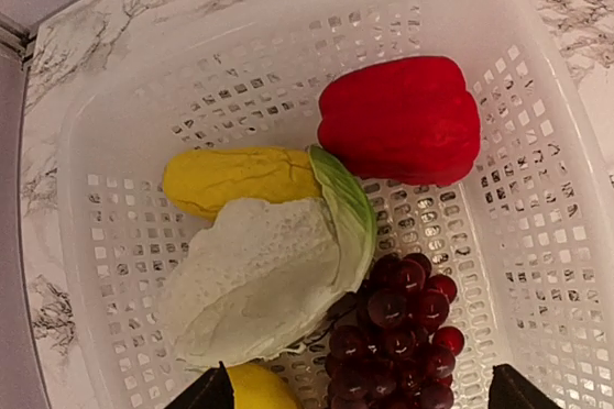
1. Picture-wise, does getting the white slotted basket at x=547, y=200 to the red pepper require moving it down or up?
up
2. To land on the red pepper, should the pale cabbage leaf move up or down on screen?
up
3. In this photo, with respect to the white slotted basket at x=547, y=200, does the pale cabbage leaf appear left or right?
left
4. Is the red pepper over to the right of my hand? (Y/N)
Y
